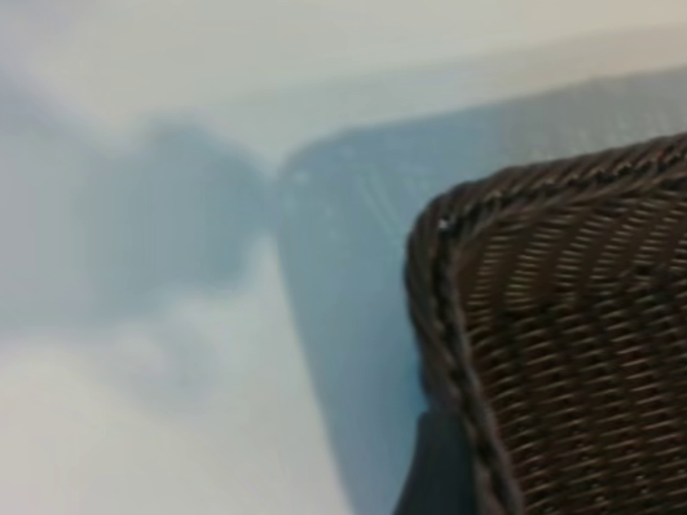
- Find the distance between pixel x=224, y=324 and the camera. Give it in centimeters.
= 25.6
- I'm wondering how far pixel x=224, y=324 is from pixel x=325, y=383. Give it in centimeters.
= 4.5
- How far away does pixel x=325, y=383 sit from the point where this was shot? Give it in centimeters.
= 26.3
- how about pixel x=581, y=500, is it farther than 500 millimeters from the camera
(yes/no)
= No.
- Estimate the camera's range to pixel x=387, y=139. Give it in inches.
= 11.1
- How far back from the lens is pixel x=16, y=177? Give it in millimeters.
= 243
